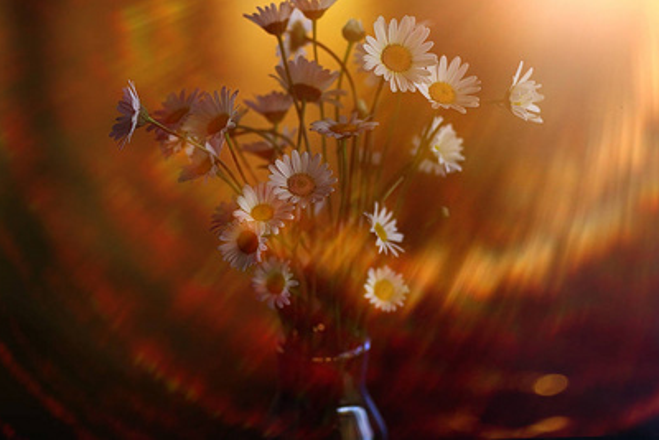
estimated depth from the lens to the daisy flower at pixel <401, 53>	50.5 cm.
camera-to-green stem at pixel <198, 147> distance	51.1 cm.
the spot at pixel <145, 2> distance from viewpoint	68.2 cm.
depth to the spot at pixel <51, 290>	70.1 cm.
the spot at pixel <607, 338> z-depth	70.7 cm.
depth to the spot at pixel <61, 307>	70.2 cm.
